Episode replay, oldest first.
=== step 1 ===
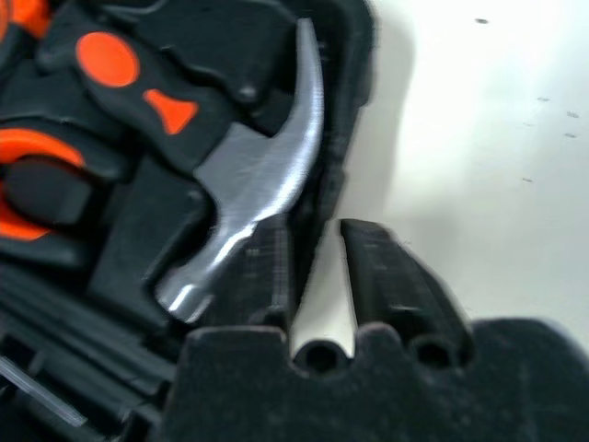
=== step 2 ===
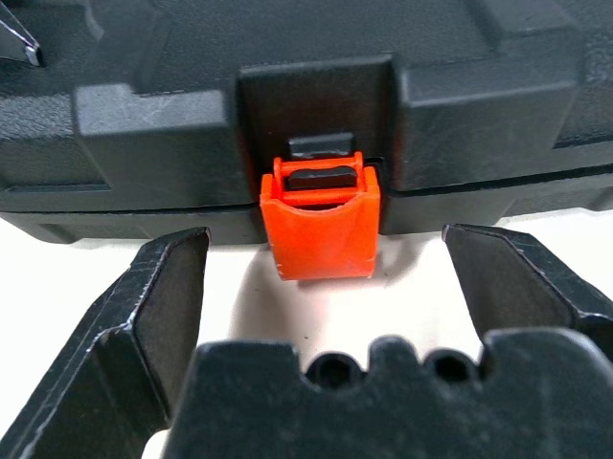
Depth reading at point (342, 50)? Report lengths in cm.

8.2

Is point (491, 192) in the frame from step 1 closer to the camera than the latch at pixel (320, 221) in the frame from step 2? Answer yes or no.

no

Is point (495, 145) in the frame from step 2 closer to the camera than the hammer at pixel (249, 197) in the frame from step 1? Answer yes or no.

yes

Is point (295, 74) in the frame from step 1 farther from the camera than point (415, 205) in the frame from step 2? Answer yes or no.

yes

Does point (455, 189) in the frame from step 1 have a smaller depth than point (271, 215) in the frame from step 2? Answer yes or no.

no

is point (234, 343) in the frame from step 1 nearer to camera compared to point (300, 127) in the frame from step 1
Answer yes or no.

yes

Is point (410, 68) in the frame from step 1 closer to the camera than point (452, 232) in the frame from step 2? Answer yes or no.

no

